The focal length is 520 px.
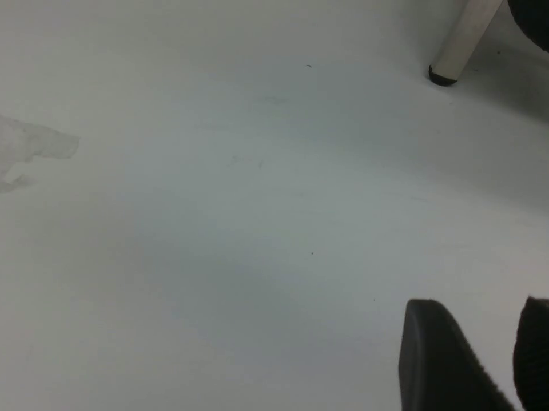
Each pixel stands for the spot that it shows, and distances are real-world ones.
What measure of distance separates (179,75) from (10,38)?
0.327 ft

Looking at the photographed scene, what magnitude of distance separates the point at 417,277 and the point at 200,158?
0.13 metres

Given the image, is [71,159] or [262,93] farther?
[262,93]

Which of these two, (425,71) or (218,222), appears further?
(425,71)

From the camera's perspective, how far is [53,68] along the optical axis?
305 mm

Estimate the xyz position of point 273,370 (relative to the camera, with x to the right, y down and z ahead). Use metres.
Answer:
(0.000, 0.068, 0.213)

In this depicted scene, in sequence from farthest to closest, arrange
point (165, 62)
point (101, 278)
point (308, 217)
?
point (165, 62)
point (308, 217)
point (101, 278)

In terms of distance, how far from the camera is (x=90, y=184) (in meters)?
0.25

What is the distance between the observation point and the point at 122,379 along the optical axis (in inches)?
7.75

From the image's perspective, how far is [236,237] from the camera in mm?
254

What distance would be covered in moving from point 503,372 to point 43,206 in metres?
0.23

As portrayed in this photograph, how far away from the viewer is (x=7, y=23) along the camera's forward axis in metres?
0.32

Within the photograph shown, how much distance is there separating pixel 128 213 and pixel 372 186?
0.14 m

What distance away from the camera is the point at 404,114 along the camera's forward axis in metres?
0.36

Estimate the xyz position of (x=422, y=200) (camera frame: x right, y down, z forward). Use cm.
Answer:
(8.8, -0.3, 30.7)

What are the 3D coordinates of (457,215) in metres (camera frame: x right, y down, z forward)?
(0.108, 0.006, 0.305)

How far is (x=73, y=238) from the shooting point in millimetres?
233

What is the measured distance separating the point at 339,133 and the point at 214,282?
143 millimetres

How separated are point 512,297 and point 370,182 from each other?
0.10 meters

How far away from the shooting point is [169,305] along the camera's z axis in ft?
0.73

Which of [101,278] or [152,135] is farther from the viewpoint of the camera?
[152,135]

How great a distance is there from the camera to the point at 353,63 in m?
0.39

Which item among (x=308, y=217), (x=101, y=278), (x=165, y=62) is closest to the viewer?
(x=101, y=278)
